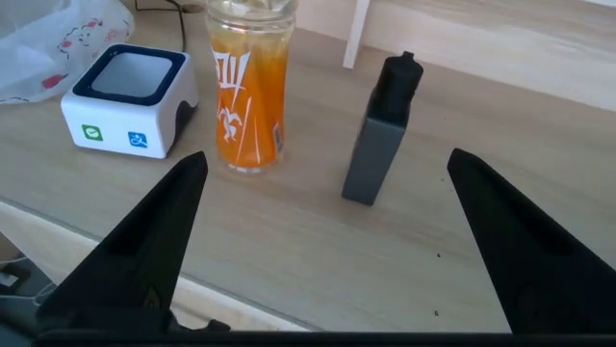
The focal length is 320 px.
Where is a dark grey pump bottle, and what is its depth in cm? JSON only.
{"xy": [381, 130], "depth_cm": 24.4}
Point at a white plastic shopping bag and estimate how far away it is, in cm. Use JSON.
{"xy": [58, 43], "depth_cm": 38.3}
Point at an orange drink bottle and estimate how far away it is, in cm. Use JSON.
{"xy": [248, 87], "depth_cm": 25.1}
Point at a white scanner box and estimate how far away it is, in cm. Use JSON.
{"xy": [125, 101], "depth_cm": 30.5}
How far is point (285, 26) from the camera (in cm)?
22.4
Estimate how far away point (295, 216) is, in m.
0.316
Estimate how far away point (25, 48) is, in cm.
36.3
